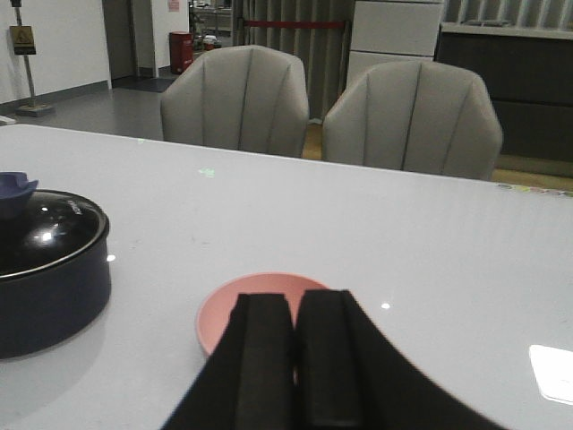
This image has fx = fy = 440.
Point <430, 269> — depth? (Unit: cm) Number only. 57.6
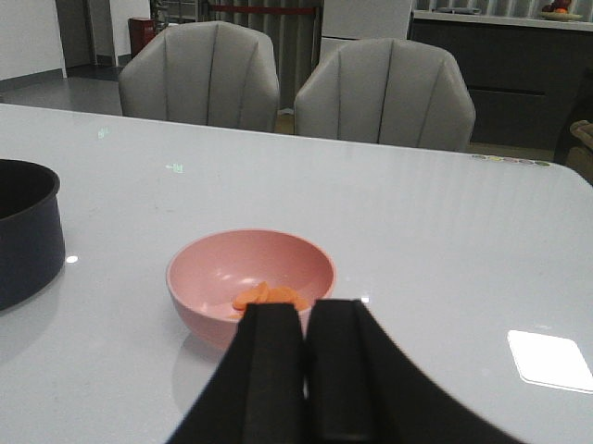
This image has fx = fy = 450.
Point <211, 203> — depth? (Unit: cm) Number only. 61.6
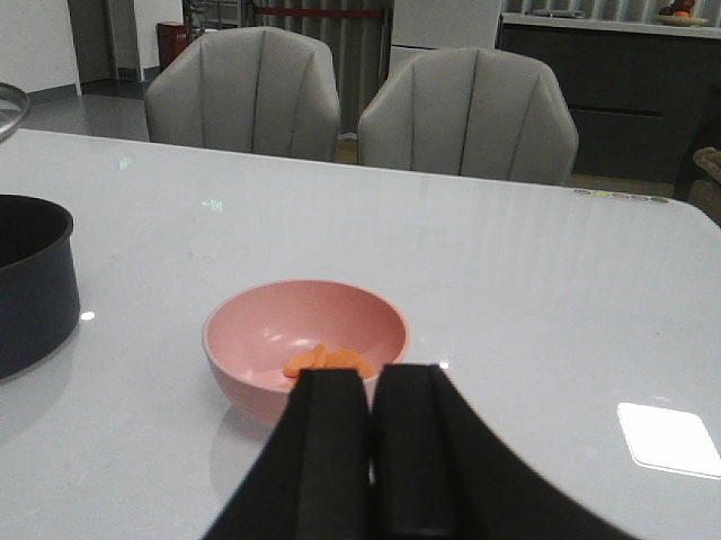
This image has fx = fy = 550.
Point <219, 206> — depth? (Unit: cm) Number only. 73.1
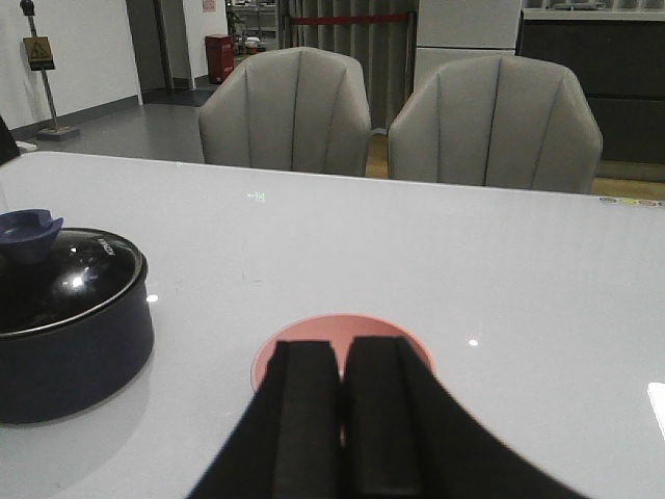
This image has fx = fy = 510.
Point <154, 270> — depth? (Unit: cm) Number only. 64.2
